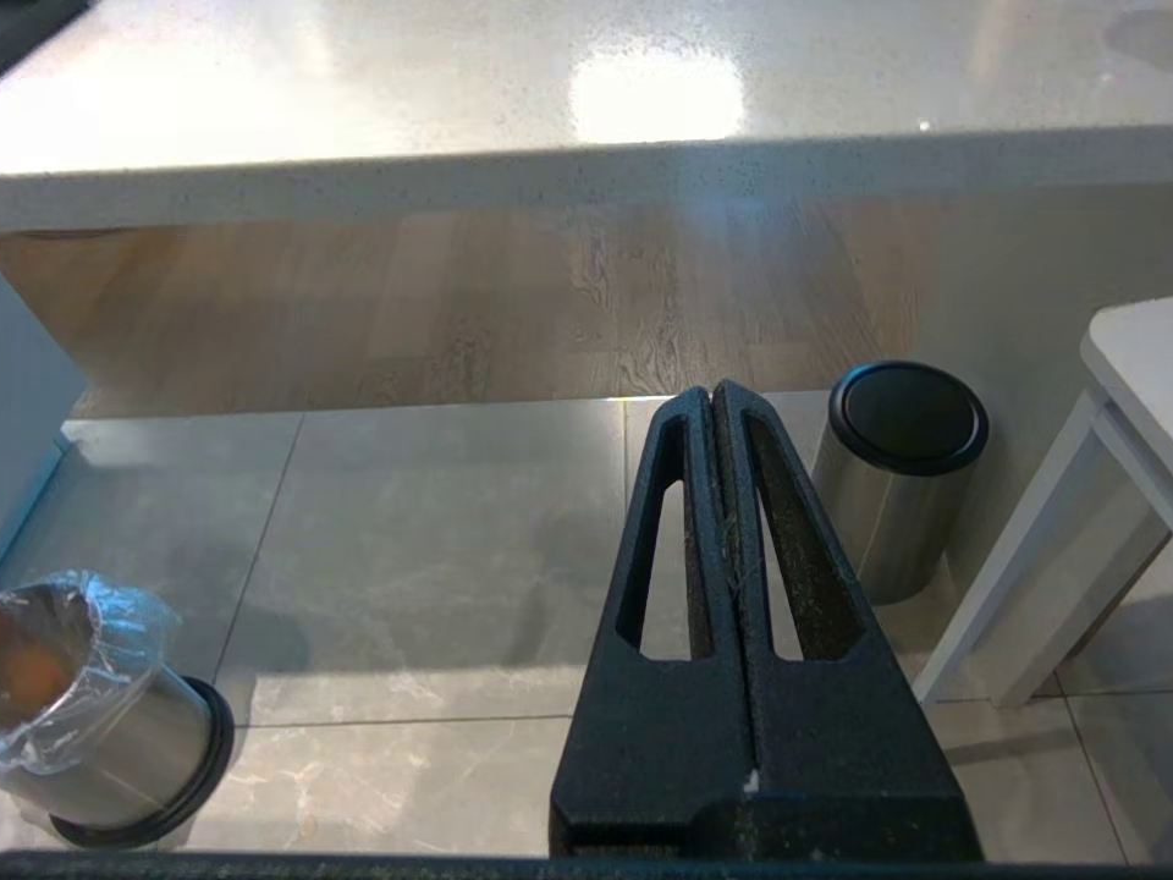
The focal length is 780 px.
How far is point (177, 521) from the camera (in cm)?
125.9
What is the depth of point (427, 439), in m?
1.35
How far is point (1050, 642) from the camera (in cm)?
93.1
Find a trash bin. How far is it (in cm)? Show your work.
Pixel: (904, 438)
Edge pixels: (819, 452), (959, 507)
Size in pixels = sqrt((959 - 819)^2 + (507 - 452)^2) = 150 px
Real size ≈ 19.1 cm
Distance from the camera = focal length * real size / size in pixels = 780 * 19.1 / 150 = 99.3 cm
